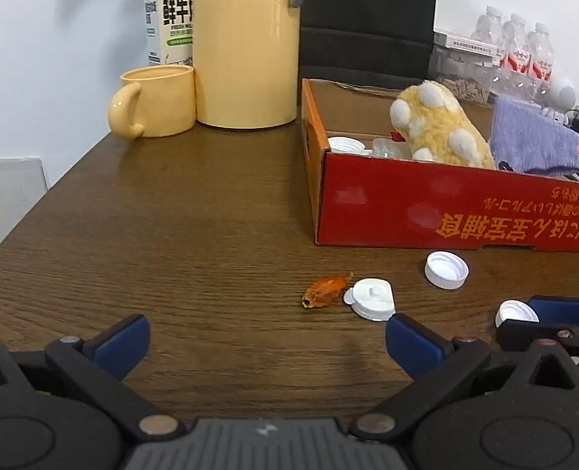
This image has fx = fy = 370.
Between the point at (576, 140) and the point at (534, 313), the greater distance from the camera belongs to the point at (576, 140).
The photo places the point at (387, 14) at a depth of 492 mm.
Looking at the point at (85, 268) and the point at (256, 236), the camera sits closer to the point at (85, 268).
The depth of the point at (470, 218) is 246 mm.
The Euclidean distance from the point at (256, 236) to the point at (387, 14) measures 449 mm.
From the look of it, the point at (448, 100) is 246 mm from the camera.
